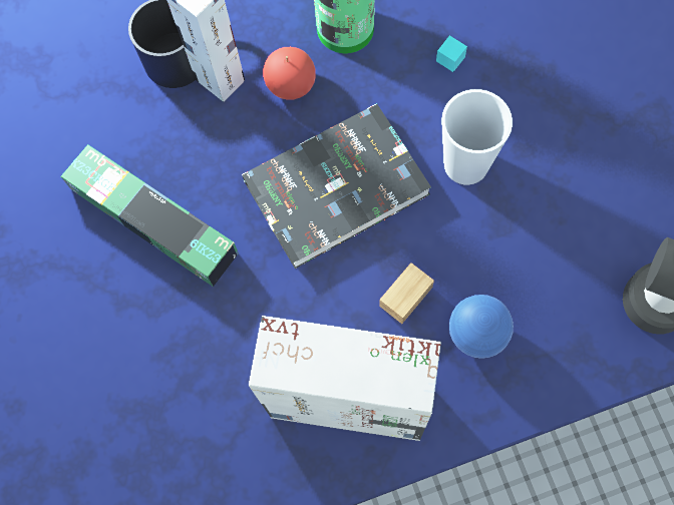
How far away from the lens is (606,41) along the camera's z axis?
113.1 cm

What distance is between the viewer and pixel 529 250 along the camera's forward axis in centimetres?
105.3

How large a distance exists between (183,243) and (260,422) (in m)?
0.21

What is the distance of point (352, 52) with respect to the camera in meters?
1.14

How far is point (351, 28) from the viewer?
1.08 metres

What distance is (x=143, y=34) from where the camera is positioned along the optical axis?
1.11 metres

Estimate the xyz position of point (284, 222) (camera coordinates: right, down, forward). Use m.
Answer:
(-0.058, -0.033, 1.048)

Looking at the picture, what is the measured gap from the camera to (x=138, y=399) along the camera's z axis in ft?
3.33

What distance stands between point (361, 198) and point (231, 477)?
1.083 feet

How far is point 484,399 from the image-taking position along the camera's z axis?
100.4 centimetres

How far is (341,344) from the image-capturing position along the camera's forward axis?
0.82 meters

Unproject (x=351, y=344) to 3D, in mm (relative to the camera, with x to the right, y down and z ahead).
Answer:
(13, 80, 825)

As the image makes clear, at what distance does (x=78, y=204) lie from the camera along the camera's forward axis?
108.7 cm

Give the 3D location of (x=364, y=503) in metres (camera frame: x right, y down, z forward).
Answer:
(0.049, 0.446, 1.685)

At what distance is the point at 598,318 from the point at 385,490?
0.970ft

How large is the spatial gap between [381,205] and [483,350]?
200 millimetres
